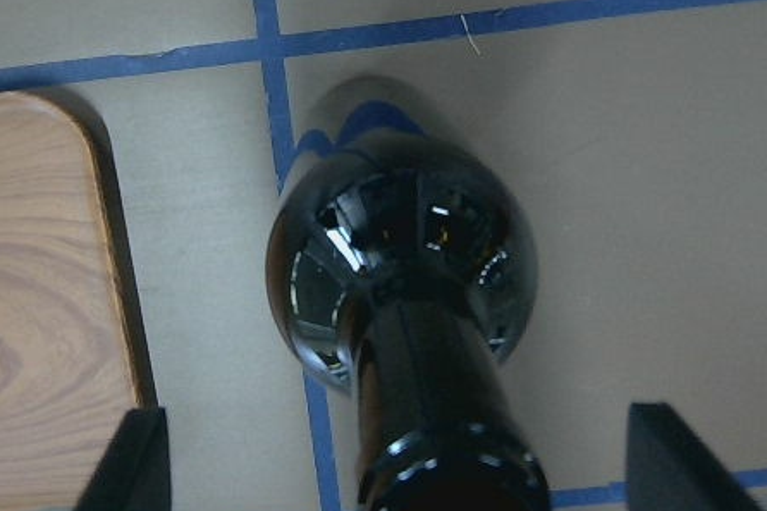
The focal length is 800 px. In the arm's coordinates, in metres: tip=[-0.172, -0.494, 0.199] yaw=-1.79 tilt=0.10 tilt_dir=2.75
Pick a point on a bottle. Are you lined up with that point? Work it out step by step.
Bottle: at (401, 262)
Spot straight below the gripper: (367, 176)
Offset right in the image ≈ 0.004 m
Offset up in the image ≈ 0.024 m (measured parallel to the ground, though from here the point appears below the landing spot)
Image right, in the arm's axes = (cos(yaw), sin(yaw)) = (cos(-1.79), sin(-1.79)) = (-0.217, -0.976)
Image up, in the arm's axes = (-sin(yaw), cos(yaw)) = (0.976, -0.217)
Move = offset right × image right + offset up × image up = 0.004 × (-0.217, -0.976) + 0.024 × (0.976, -0.217) = (0.023, -0.009) m
New position = tip + move = (-0.172, -0.494) + (0.023, -0.009) = (-0.149, -0.503) m
Length of the move = √(0.023² + (-0.009)²) = 0.025 m
Lined up (within 0.02 m)? 0.025 ≥ 0.02, so no
